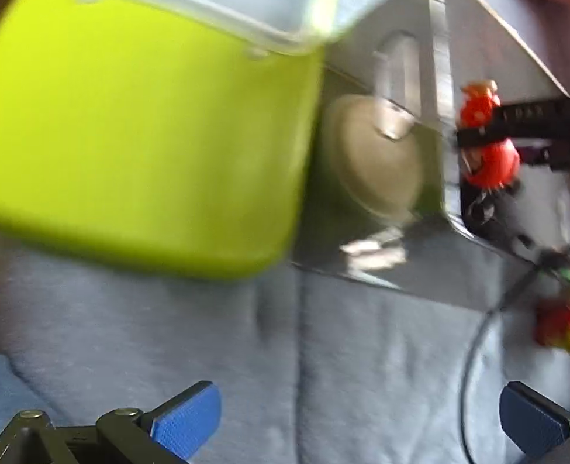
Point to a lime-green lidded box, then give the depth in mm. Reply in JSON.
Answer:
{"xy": [135, 115], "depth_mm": 258}

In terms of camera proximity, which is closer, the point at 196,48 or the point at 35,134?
the point at 35,134

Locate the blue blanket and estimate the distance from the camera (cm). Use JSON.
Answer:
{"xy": [358, 337], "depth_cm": 34.0}

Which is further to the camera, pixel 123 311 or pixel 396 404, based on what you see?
pixel 396 404

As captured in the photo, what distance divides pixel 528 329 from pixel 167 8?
1.694ft

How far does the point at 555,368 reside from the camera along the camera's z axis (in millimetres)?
499

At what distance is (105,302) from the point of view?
0.244m

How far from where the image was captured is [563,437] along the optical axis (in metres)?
0.080

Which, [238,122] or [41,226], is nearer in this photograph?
[41,226]

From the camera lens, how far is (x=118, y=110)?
9.97 inches

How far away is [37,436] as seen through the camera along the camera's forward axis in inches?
3.26

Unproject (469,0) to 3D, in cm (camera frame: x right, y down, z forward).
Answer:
(13.5, -18.9, 29.1)

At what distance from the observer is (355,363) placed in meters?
0.332

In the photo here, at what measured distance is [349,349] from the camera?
1.091 feet

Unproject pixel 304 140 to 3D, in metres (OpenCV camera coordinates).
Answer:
(0.013, -0.067, 0.316)

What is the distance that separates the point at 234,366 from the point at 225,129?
15.6 centimetres

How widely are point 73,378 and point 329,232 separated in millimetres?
212

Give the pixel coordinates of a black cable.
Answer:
[470, 356]

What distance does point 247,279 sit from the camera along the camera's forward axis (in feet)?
0.973

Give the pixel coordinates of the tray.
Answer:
(451, 57)

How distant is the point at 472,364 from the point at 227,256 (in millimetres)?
298
